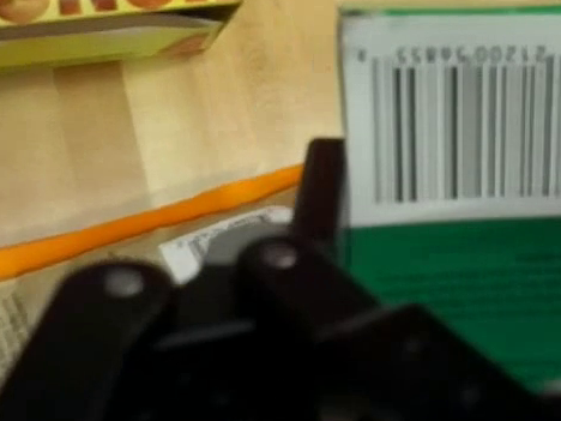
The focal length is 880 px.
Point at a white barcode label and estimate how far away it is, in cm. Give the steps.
Location: (465, 84)
Edges: (471, 14), (471, 218)
Apparent size = 218 − 14 = 204 px
Actual size ≈ 3.6 cm
Distance from the camera = focal length × actual size ÷ apparent size = 880 × 3.6 ÷ 204 = 15.5 cm
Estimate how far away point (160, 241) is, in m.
0.308
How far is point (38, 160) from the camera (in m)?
0.339
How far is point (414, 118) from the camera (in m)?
0.149
